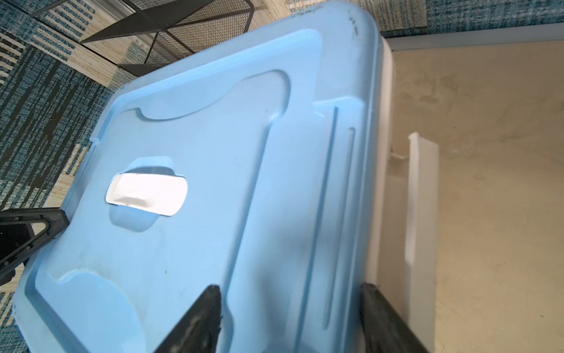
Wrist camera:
Input: From this vantage point, how far off is the surface at (x=160, y=210), in centimeters? A rough figure will do. Just the number.
Output: 17
Input: checking depth order, the surface at (x=236, y=179) or the surface at (x=311, y=315) nearer the camera?
Output: surface at (x=311, y=315)
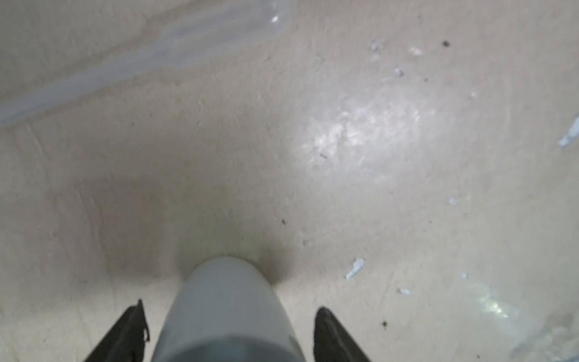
Input: From this vantage point, how far off is the surface at (x=11, y=187), in centimeters? A rough figure will do. Just the number.
Output: 8
Input: checking depth order, the surface at (x=479, y=35) or the surface at (x=550, y=142) nearer the camera?
Output: surface at (x=479, y=35)
